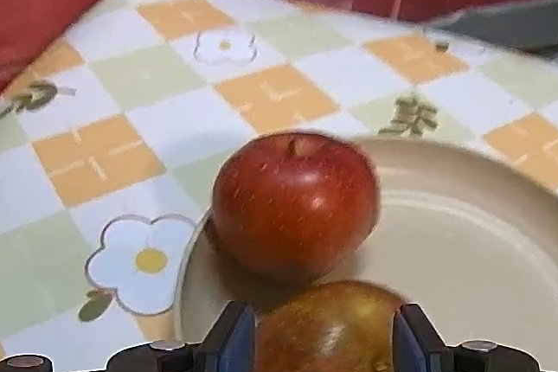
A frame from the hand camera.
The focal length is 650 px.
I'd like to know the width of the dark red apple at x=295, y=199. (in centimeters) Digits only.
Answer:
6.5
checking depth order, the plate at x=472, y=242 or the dark red apple at x=295, y=199 nearer the camera?
Answer:
dark red apple
